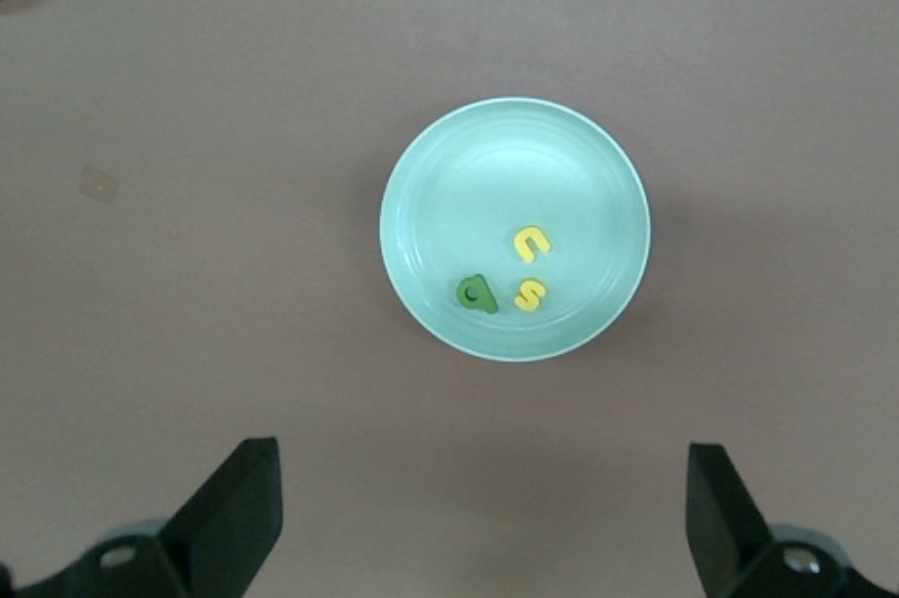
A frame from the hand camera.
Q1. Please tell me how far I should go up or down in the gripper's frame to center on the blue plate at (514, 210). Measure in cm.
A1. up by 1.6 centimetres

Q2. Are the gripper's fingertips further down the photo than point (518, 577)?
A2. no

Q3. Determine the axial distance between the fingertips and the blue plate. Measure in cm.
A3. 36.8 centimetres

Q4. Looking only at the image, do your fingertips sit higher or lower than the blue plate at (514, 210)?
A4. lower

